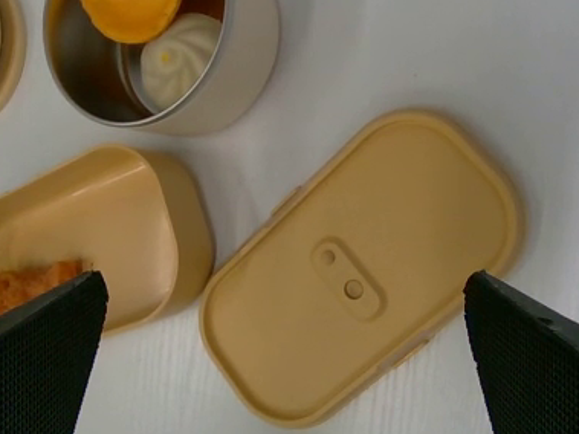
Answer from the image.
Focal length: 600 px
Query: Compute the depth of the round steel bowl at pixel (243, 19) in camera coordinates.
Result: Approximately 28.5 centimetres.
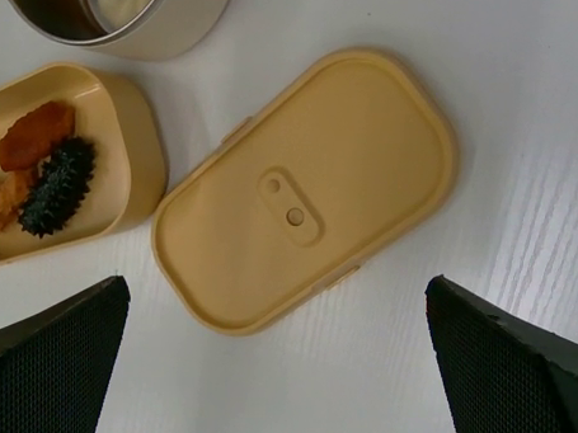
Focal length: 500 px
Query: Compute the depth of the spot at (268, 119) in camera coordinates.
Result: Approximately 27.5 centimetres.
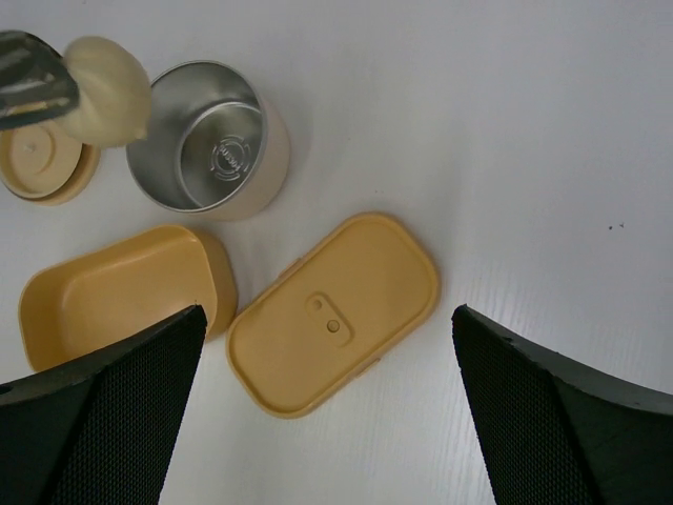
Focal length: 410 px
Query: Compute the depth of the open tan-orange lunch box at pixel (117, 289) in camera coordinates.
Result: Approximately 37.6 centimetres.
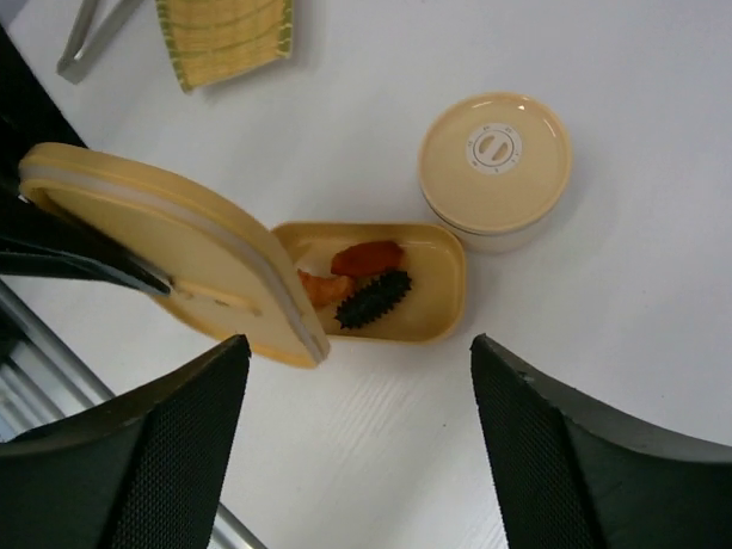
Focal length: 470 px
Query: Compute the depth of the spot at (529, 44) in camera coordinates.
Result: Approximately 44.6 centimetres.
